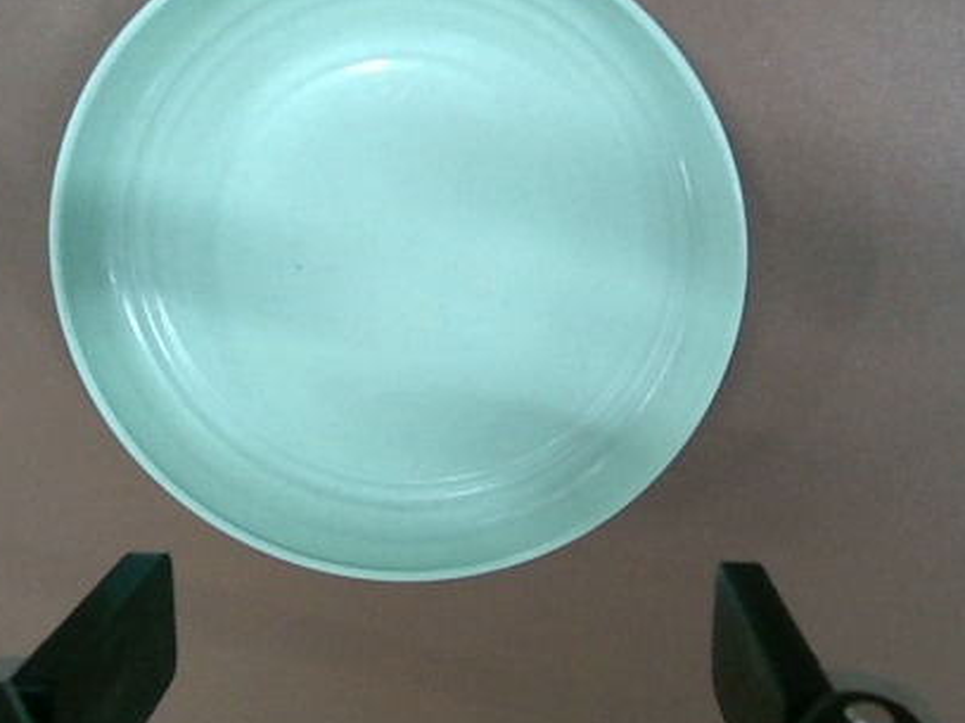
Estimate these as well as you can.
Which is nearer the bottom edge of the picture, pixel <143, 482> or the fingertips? the fingertips
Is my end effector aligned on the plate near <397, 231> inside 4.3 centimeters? no
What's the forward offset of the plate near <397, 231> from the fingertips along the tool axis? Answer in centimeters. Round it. 12
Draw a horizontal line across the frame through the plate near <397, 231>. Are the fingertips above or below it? below
